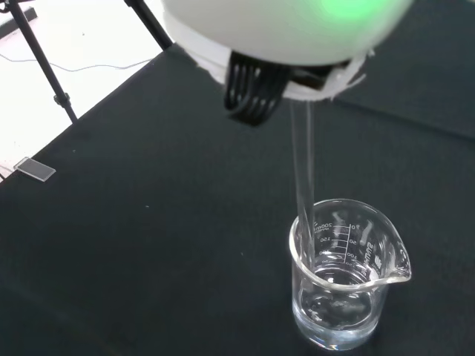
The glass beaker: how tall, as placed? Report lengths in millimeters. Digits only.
95
